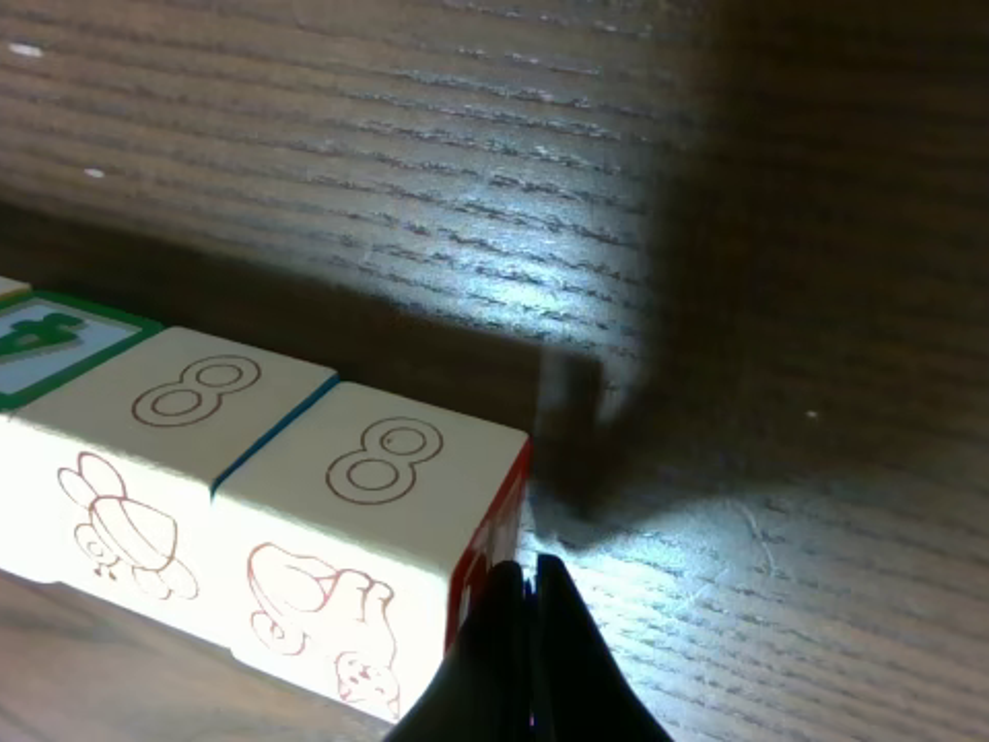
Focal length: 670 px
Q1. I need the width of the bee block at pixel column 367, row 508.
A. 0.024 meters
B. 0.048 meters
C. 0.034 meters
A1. C.

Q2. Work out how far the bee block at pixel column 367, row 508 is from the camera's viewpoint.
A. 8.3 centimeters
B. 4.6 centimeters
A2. A.

